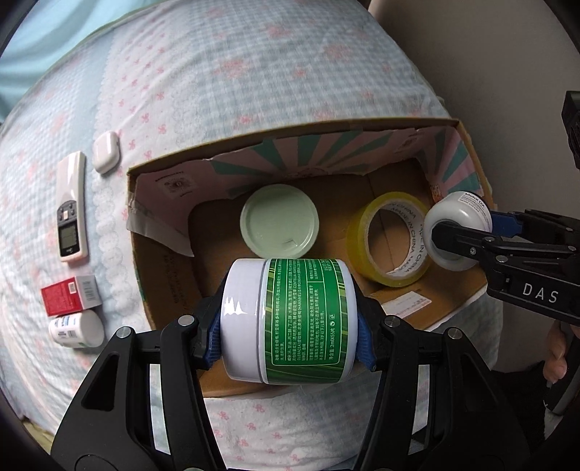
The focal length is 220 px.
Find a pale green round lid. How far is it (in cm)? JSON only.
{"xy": [279, 221], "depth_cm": 19.5}
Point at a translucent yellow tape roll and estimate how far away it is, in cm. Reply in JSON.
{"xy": [390, 239], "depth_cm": 24.4}
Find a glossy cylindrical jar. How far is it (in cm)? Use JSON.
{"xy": [288, 321], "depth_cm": 7.9}
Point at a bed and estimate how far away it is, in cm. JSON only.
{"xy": [254, 91], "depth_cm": 25.3}
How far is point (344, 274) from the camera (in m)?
0.096
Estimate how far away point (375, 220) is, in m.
0.246
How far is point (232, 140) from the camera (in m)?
0.143
